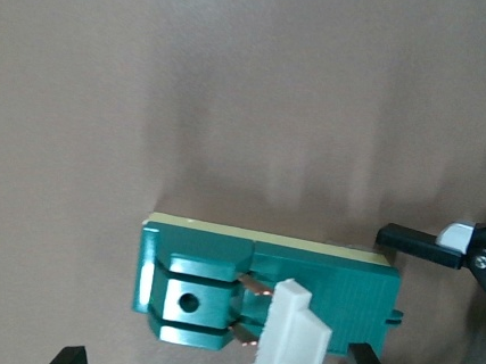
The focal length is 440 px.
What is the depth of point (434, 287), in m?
0.223
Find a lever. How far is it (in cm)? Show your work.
Location: (290, 347)
Edges: (264, 326), (328, 345)
Size in pixels = √((328 - 264)² + (345 - 326)²) = 67 px
True size ≈ 2.5 cm
Distance from the camera = focal length × true size / size in pixels = 440 × 2.5 / 67 = 16.4 cm
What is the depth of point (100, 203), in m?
0.221
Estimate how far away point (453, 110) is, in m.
0.205
